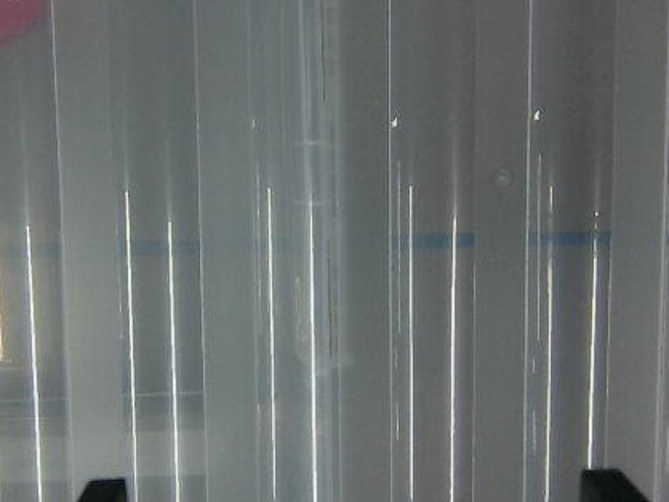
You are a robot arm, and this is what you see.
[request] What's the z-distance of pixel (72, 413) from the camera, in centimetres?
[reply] approximately 50.9 cm
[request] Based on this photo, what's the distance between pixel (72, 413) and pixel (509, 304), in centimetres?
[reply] approximately 31.4 cm
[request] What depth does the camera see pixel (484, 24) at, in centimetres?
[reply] approximately 50.8 cm
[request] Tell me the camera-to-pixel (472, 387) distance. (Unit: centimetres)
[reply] approximately 53.9 cm
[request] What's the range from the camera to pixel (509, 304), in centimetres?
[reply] approximately 53.4 cm
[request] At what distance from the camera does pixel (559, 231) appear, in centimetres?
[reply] approximately 53.1 cm
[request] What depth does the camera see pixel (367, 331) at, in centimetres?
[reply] approximately 52.7 cm
